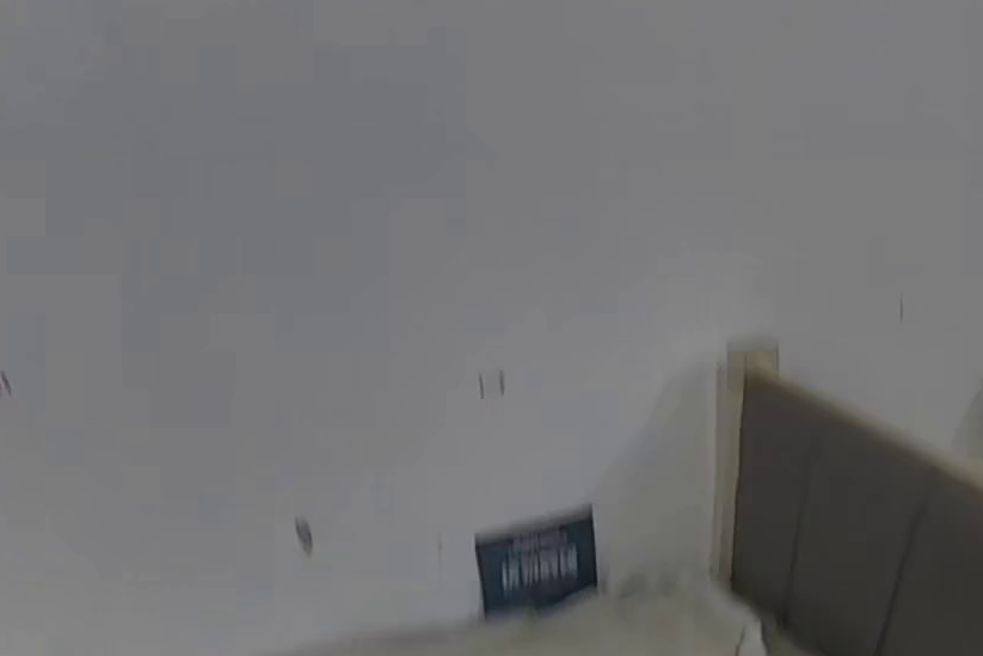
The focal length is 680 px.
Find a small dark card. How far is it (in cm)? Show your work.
Location: (535, 561)
Endpoints: (479, 581), (595, 550)
Apparent size = √((595 − 479)² + (581 − 550)²) = 120 px
Physical size ≈ 17.6 cm
Distance from the camera = focal length × physical size ÷ apparent size = 680 × 17.6 ÷ 120 = 99.7 cm
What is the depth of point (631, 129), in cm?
77.3
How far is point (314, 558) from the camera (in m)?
0.876
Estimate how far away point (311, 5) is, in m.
0.650
